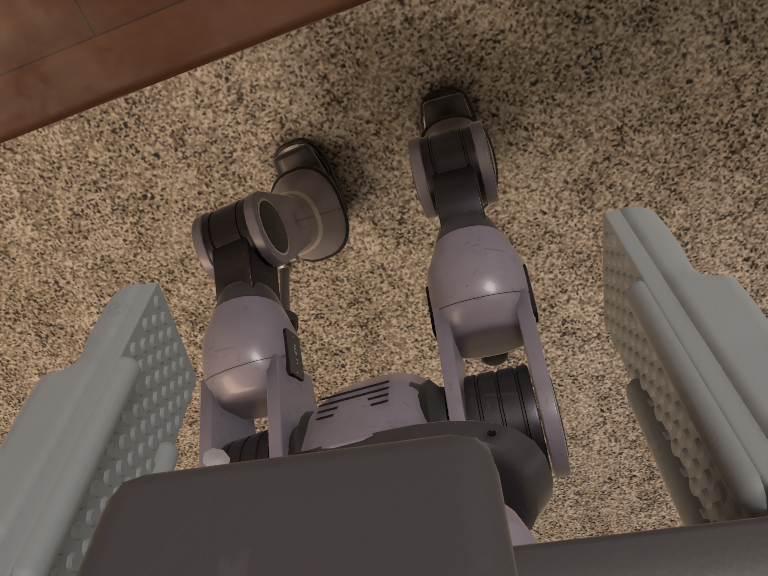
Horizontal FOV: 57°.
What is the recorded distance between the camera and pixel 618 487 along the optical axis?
1.861 m

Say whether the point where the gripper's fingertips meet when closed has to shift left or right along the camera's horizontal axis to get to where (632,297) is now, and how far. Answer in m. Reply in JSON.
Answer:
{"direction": "right", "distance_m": 0.042}

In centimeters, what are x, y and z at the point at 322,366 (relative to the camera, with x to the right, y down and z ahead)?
(-14.4, 18.4, 167.0)

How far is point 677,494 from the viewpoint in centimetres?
11.3

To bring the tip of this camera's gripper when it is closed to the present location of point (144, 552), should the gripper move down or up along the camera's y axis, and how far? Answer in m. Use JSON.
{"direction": "down", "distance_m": 0.016}

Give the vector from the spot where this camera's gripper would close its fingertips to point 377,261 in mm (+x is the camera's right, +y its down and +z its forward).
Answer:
(-14, -59, 1358)

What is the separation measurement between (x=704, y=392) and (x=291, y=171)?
1.262m

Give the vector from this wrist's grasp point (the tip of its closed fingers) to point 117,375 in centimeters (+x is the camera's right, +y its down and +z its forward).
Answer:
(-4.8, 1.3, -3.0)

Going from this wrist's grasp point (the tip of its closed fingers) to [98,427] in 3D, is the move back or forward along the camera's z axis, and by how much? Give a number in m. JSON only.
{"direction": "back", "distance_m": 0.041}

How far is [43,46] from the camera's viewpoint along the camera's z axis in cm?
55.5

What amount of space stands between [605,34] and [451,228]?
0.639 m

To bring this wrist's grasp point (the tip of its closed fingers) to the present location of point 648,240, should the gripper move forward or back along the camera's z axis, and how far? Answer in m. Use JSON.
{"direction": "back", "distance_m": 0.026}

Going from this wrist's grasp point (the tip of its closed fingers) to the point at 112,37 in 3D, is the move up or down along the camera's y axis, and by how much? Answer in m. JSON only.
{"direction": "up", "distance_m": 0.196}

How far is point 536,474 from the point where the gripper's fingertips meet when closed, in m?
0.580

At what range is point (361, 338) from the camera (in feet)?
5.330

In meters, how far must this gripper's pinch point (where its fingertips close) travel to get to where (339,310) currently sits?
1.431

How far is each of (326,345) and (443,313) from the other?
2.837 ft

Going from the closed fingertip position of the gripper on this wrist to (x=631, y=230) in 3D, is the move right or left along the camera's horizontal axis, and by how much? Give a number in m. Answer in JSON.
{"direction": "right", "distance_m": 0.048}

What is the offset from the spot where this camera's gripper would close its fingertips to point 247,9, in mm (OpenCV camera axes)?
(-103, -213, 379)

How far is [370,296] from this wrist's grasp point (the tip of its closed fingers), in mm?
1406
